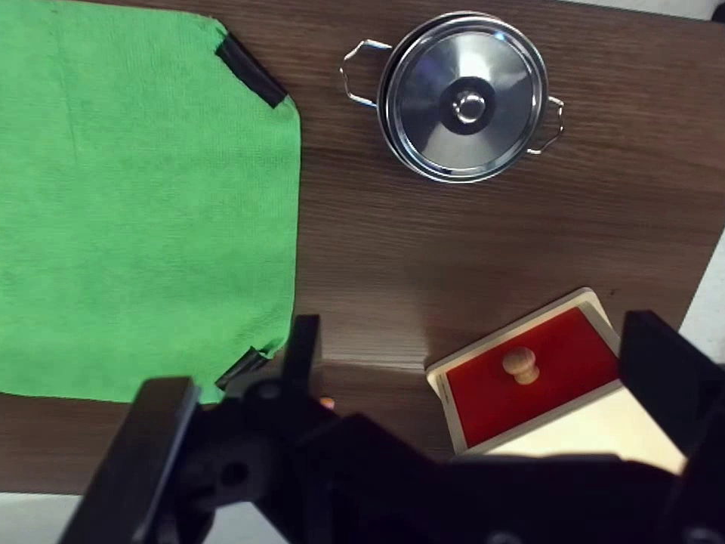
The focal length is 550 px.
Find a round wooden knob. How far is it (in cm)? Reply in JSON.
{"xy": [519, 357], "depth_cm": 39.5}
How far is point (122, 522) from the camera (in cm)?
7.9
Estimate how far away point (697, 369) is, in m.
0.127
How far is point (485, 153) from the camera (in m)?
0.350
